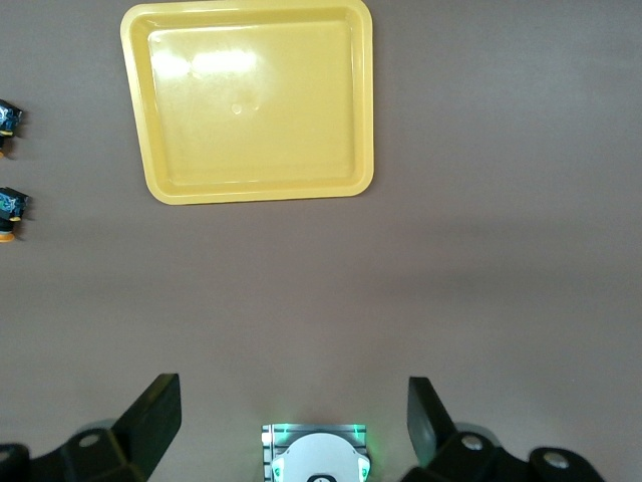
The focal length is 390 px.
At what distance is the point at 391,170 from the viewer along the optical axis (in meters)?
0.591

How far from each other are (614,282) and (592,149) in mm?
234

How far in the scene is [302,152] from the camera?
58.4 cm

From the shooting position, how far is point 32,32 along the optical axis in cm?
53.0

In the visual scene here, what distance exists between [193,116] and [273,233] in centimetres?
20.9

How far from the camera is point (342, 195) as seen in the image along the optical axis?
583 mm

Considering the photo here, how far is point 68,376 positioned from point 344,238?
0.550m

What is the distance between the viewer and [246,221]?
24.03 inches

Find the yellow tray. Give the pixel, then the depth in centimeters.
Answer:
(135, 100), 53.3 centimeters

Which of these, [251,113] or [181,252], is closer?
[251,113]

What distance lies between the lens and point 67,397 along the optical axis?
697mm

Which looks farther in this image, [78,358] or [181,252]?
[78,358]

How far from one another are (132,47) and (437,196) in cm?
48.1

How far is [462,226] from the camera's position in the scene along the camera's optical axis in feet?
2.026

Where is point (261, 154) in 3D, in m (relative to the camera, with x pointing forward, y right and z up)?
(0.584, -0.094, 0.133)

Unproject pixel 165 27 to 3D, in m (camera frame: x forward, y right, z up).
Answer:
(0.530, -0.219, 0.296)

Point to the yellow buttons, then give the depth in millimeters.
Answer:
(8,121), 543 millimeters

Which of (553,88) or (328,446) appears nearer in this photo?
(553,88)

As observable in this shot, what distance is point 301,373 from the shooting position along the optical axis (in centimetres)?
69.1
